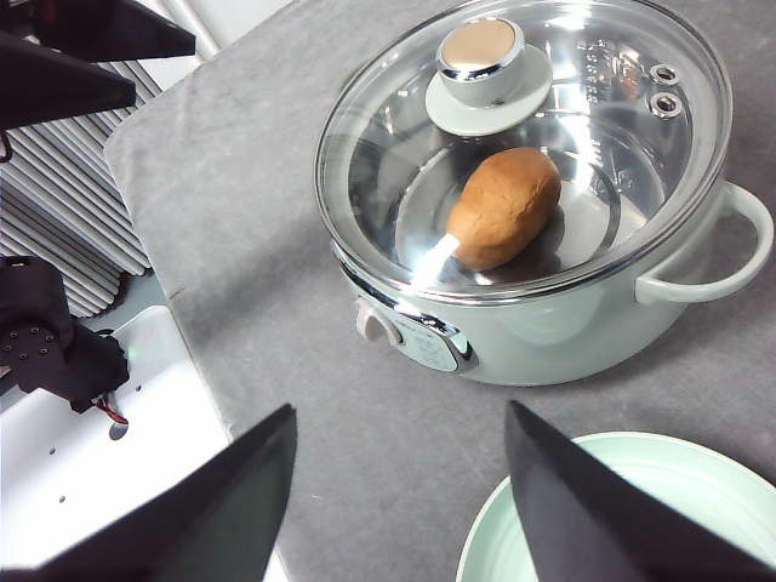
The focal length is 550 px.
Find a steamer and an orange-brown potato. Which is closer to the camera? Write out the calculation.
Steamer: pixel (546, 340), depth: about 29.9 cm
Orange-brown potato: pixel (505, 207), depth: about 34.4 cm
Compare the depths: 29.9 < 34.4
Closer: steamer
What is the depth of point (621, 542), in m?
0.073
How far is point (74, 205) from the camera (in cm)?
145.2
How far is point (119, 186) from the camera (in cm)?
65.9
